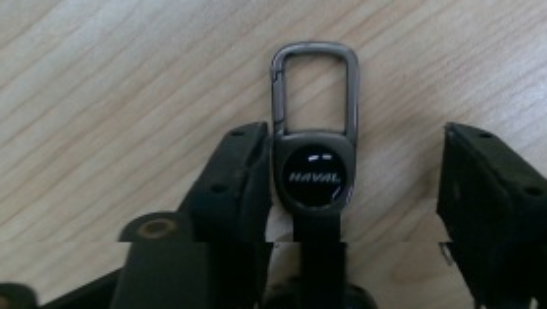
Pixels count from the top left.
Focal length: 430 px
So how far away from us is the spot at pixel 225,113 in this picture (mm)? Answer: roughly 111 mm
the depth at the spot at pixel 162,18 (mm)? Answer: roughly 107 mm
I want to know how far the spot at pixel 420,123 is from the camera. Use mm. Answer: roughly 105 mm
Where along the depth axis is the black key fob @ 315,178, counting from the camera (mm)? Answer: roughly 90 mm
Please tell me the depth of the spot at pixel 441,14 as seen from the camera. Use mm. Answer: roughly 97 mm
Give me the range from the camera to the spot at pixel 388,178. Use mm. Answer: roughly 109 mm
